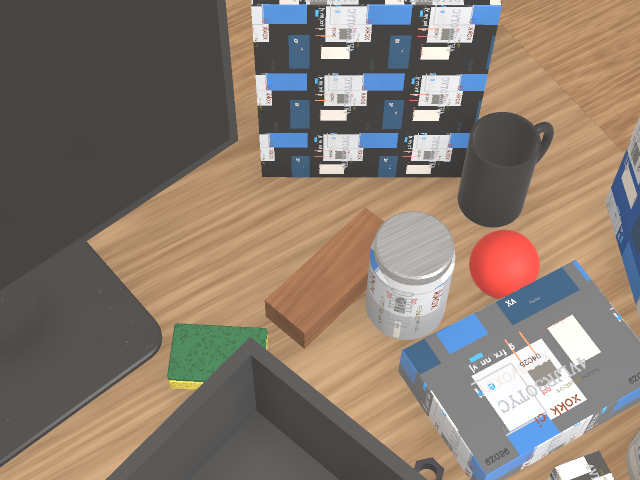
Seen from the camera, the block near (325, 282) lies at a depth of 105.2 centimeters.
The camera is separated from the jar near (409, 275) by 95.8 centimeters.
The direct distance between the point at (80, 250) and the mug near (494, 184) works out to 41.0 centimeters.
The distance from the camera to the mug near (494, 184) comes out to 106.2 centimeters.
From the lens, the ball near (503, 263) is about 103.0 centimeters away.
